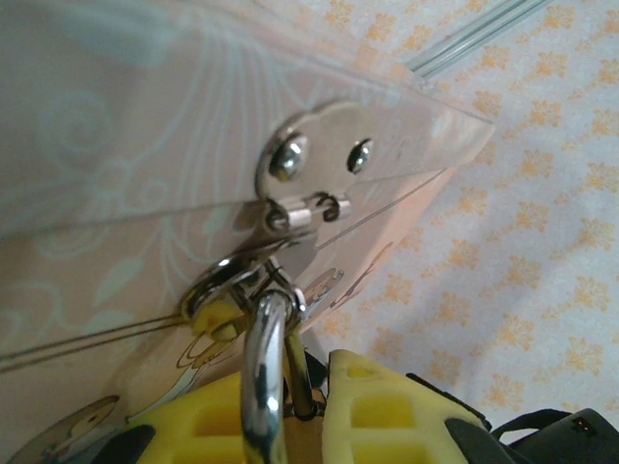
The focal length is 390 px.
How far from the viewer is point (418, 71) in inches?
28.61

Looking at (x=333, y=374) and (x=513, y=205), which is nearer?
(x=333, y=374)

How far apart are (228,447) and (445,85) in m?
0.787

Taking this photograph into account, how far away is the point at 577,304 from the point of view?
0.582m

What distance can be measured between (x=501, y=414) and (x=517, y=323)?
13.8 cm

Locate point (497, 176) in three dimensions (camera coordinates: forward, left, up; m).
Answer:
(0.664, -0.324, 0.096)

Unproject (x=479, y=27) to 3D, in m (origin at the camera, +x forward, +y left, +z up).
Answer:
(0.710, -0.313, 0.377)

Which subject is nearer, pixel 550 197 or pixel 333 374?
pixel 333 374

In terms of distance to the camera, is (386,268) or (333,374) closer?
(333,374)

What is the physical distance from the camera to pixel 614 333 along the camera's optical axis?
22.03 inches

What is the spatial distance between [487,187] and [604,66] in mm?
283

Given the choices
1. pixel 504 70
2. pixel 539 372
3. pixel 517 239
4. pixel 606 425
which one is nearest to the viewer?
pixel 606 425

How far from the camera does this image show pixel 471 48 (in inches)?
28.48

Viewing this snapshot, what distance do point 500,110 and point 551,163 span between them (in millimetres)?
129

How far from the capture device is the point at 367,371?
0.080 meters

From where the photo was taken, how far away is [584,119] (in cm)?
64.4

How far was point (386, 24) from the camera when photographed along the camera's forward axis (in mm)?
625

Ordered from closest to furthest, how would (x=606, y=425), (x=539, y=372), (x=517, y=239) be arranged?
(x=606, y=425), (x=539, y=372), (x=517, y=239)

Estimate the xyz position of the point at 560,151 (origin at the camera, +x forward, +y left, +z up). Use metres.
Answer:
(0.643, -0.419, 0.134)

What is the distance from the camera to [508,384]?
58.2 centimetres

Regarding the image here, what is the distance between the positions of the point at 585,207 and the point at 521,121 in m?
0.180

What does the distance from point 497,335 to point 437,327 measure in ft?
0.298

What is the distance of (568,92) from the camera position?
0.662m
